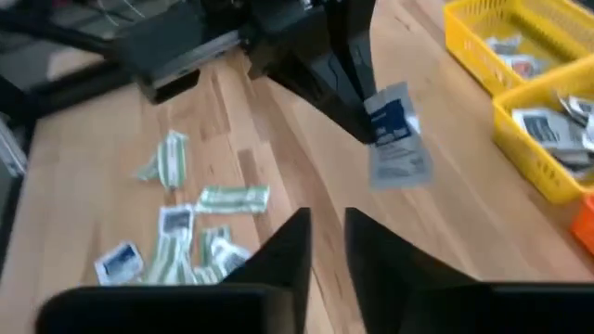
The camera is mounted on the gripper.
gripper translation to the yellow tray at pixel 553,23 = 28.3 centimeters right; 9.0 centimeters up; 29.0 centimeters forward
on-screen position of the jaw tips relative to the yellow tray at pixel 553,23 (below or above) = below
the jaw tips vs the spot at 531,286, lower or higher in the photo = higher
